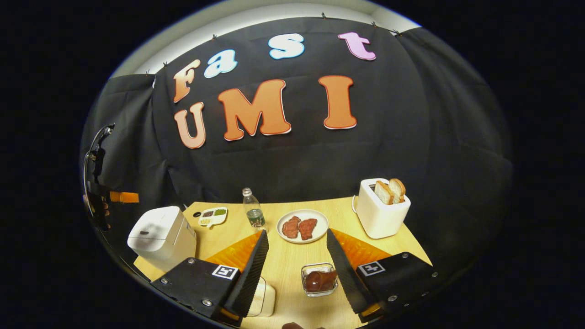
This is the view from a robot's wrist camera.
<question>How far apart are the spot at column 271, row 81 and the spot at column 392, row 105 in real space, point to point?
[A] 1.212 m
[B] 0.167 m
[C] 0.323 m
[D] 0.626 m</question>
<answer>D</answer>
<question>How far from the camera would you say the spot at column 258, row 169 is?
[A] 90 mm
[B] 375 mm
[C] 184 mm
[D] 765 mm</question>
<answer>D</answer>
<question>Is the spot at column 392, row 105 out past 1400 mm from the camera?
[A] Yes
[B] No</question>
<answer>B</answer>
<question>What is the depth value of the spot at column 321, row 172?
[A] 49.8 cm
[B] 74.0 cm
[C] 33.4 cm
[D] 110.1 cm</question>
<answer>B</answer>
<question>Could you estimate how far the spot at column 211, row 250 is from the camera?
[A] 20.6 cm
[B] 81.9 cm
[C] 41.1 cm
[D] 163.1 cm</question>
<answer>C</answer>
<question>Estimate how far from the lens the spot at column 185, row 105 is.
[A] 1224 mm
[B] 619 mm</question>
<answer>B</answer>
